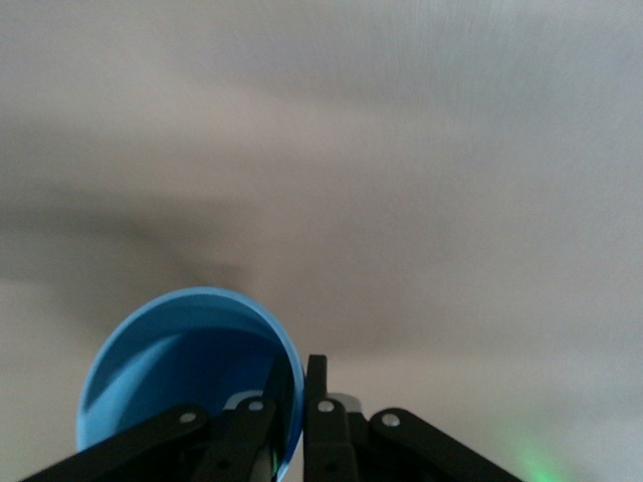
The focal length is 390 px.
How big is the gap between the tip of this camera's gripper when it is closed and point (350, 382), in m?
0.130

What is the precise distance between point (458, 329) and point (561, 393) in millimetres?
168

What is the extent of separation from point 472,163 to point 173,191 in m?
0.150

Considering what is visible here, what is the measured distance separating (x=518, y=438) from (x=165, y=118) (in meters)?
0.431

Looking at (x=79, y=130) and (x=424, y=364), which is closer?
(x=79, y=130)

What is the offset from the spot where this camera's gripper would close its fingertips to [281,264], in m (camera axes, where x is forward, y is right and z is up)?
(0.050, -0.013, 0.052)

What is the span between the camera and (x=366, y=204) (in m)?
0.203

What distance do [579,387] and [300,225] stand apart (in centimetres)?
32.7

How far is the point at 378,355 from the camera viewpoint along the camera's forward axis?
0.275 metres

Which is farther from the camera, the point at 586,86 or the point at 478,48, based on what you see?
the point at 586,86

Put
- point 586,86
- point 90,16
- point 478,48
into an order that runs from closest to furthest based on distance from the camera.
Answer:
1. point 90,16
2. point 478,48
3. point 586,86

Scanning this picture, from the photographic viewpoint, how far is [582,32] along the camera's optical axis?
0.574ft

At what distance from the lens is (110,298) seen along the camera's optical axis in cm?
20.4

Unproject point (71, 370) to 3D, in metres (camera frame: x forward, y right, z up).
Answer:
(0.226, -0.148, -0.073)

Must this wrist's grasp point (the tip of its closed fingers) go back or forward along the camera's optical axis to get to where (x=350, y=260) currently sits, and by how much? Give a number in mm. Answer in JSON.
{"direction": "forward", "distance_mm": 58}

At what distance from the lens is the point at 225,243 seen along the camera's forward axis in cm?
20.0

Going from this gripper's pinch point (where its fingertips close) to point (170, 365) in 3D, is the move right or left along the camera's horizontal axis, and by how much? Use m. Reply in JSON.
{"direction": "left", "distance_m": 0.059}

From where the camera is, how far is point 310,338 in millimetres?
252

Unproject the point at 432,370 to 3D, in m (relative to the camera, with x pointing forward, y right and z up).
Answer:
(0.298, 0.083, -0.096)

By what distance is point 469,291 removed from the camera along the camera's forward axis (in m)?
0.256

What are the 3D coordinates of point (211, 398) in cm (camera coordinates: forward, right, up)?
(19.7, -5.8, -7.8)

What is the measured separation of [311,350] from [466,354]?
0.405 ft

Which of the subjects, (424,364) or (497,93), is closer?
(497,93)

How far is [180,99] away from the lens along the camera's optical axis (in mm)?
158

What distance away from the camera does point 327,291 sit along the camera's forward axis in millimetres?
232

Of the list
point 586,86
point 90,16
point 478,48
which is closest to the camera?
point 90,16
